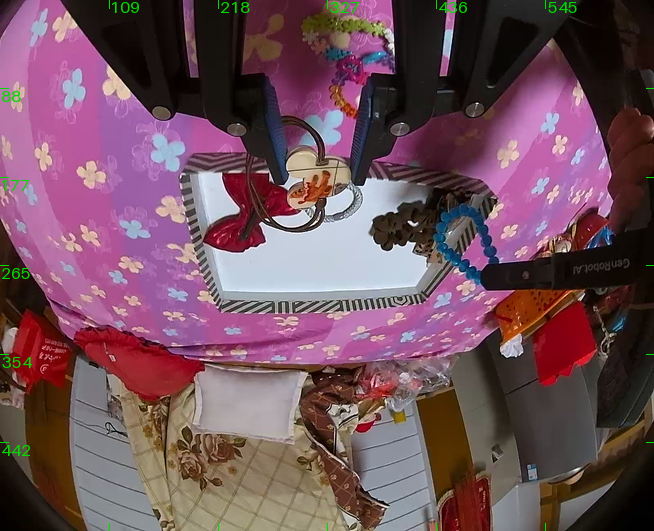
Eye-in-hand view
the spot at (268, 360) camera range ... 60.7 centimetres.
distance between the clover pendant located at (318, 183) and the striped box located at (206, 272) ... 21.8 centimetres.
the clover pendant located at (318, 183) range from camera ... 12.2 centimetres.
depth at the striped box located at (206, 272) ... 27.8 centimetres.
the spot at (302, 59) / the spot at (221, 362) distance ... 86.6 centimetres.
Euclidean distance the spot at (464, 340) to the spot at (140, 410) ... 123.2 centimetres.
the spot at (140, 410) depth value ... 59.2 centimetres.
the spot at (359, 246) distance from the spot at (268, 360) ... 46.6 centimetres.
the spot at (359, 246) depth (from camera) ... 32.3 centimetres.
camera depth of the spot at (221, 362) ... 73.4 centimetres.
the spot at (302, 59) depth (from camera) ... 15.8 centimetres.
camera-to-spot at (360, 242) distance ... 31.7 centimetres.
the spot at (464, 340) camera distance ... 74.4 centimetres.
